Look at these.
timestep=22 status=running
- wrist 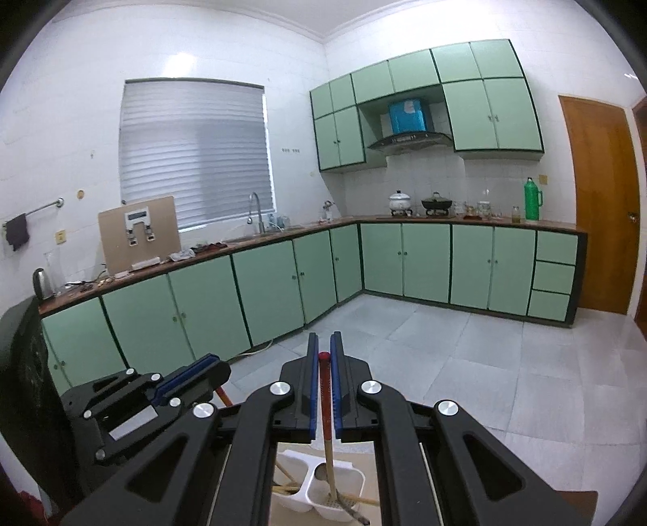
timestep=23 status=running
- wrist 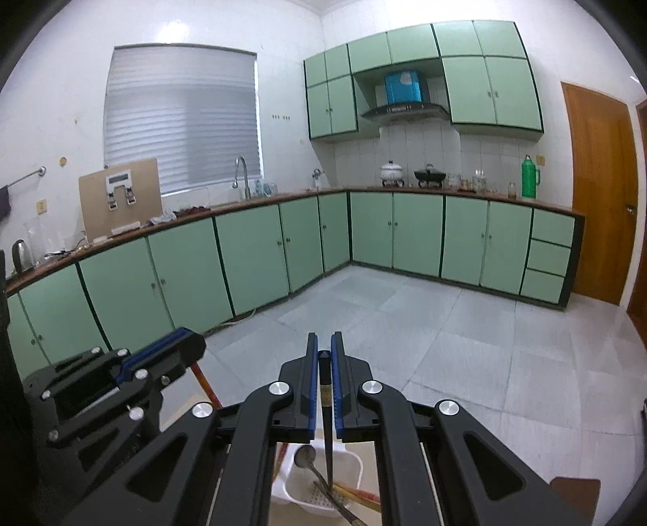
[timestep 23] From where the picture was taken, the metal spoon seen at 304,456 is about 0.20 meters away.
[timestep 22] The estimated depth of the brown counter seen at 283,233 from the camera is 1.84 meters.
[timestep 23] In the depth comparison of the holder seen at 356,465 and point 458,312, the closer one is the holder seen at 356,465.
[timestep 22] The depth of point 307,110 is 2.39 meters.
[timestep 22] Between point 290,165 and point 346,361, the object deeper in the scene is point 290,165.
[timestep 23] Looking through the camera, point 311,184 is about 2.58 meters away.
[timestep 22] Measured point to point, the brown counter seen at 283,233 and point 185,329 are 0.99 meters apart.
